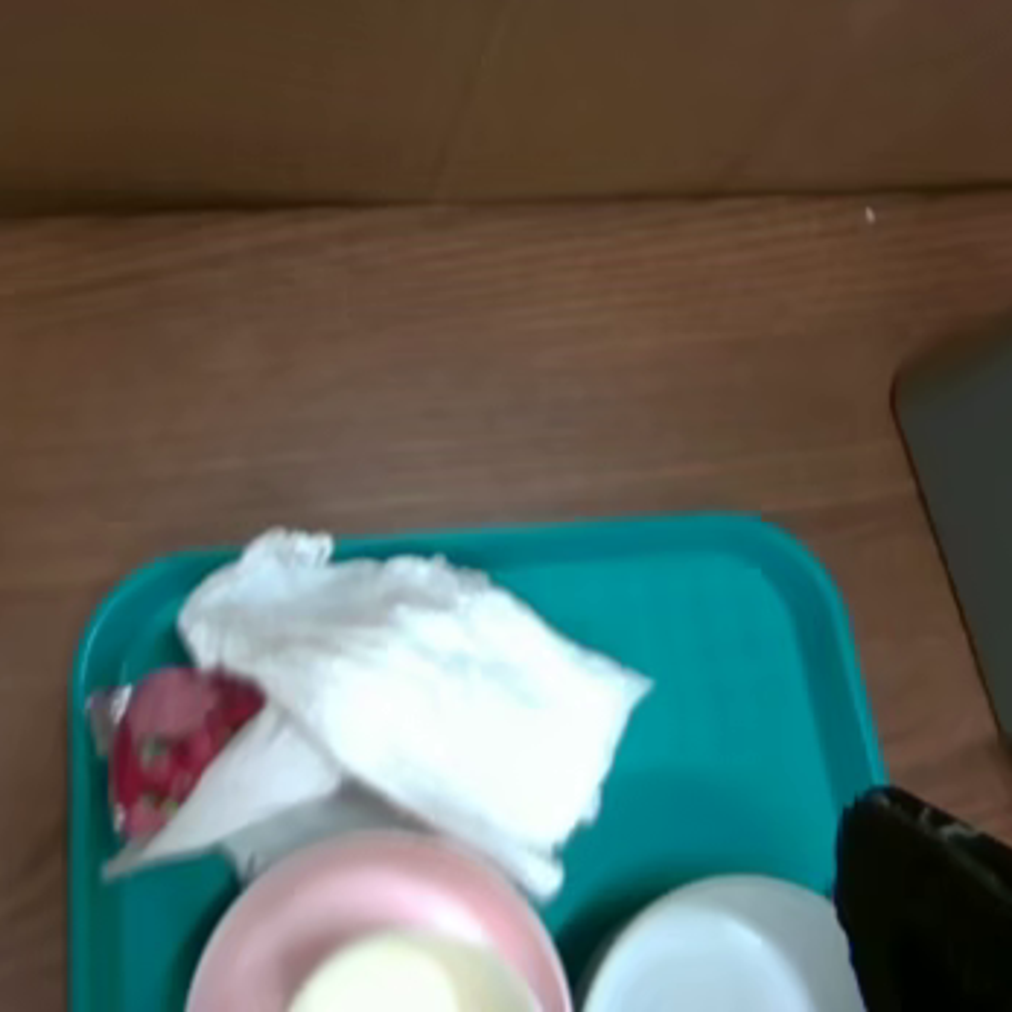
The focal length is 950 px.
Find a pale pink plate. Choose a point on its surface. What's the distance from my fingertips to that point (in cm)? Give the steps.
Where the fingertips would meet: pixel (384, 826), depth: about 9.5 cm
Pale pink plate: pixel (366, 882), depth: about 29.9 cm
Ahead = object depth - fingertip depth = 29.9 - 9.5 = 20.4 cm
Right of the fingertips: about -0.8 cm
Down from the fingertips: about 9.0 cm
Distance = sqrt(ahead^2 + right^2 + down^2) = sqrt(20.4^2 + (-0.8)^2 + 9.0^2) = 22.3 cm
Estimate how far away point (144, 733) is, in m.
0.318
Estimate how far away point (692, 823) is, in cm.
36.4
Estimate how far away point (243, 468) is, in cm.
38.8
